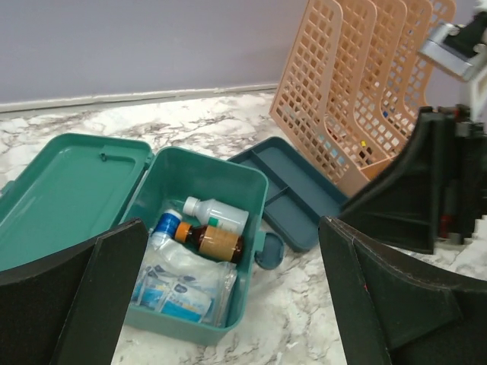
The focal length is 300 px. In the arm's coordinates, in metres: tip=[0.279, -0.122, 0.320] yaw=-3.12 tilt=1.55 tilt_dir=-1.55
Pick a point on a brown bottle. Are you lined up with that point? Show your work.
Brown bottle: pixel (222, 245)
Spot straight below the gripper: (201, 328)
Error right in the image ≈ 0.024 m
Error up in the image ≈ 0.126 m
Image right, in the arm's axes = (cos(yaw), sin(yaw)) = (cos(-3.12), sin(-3.12)) = (-1.000, -0.022)
Image up, in the arm's axes = (-sin(yaw), cos(yaw)) = (0.022, -1.000)
Move = error right · image right + error up · image up = 0.024 · (-1.000, -0.022) + 0.126 · (0.022, -1.000) = (-0.021, -0.127) m
Target = tip + move = (0.279, -0.122) + (-0.021, -0.127) = (0.258, -0.249) m
Length of the move = √((-0.021)² + (-0.127)²) = 0.129 m
Lined up (within 0.02 m)? 0.129 ≥ 0.02, so no
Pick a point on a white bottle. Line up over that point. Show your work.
White bottle: pixel (229, 218)
Spot straight below the gripper: (201, 328)
Error right in the image ≈ 0.033 m
Error up in the image ≈ 0.169 m
Image right, in the arm's axes = (cos(yaw), sin(yaw)) = (cos(-3.12), sin(-3.12)) = (-1.000, -0.022)
Image up, in the arm's axes = (-sin(yaw), cos(yaw)) = (0.022, -1.000)
Move = error right · image right + error up · image up = 0.033 · (-1.000, -0.022) + 0.169 · (0.022, -1.000) = (-0.029, -0.170) m
Target = tip + move = (0.279, -0.122) + (-0.029, -0.170) = (0.250, -0.292) m
Length of the move = √((-0.029)² + (-0.170)²) = 0.172 m
Already lined up (within 0.02 m)? 0.172 ≥ 0.02, so no
